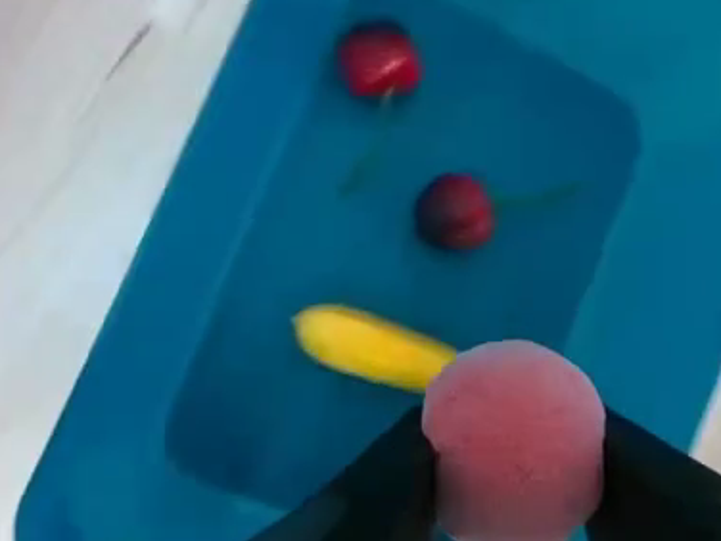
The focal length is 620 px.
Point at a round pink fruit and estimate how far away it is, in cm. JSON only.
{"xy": [512, 449], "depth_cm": 8.6}
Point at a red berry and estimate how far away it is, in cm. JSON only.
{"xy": [378, 60], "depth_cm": 16.8}
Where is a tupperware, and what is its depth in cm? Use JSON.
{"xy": [700, 225], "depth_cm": 17.0}
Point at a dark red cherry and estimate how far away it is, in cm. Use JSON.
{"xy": [455, 211], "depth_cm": 17.8}
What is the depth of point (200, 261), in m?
0.176
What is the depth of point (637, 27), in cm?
17.7
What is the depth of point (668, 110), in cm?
19.7
